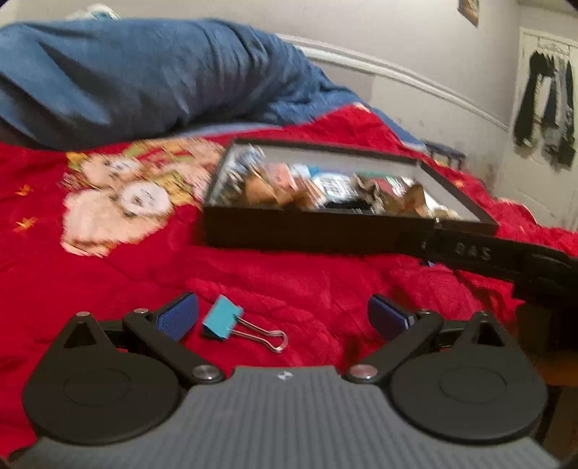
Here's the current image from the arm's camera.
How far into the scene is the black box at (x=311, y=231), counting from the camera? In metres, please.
0.219
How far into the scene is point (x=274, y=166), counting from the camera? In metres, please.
0.386
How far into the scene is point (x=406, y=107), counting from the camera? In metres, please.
1.423
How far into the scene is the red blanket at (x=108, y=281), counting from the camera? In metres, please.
0.161
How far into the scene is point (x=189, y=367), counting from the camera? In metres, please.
0.061
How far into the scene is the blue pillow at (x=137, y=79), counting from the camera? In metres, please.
0.392
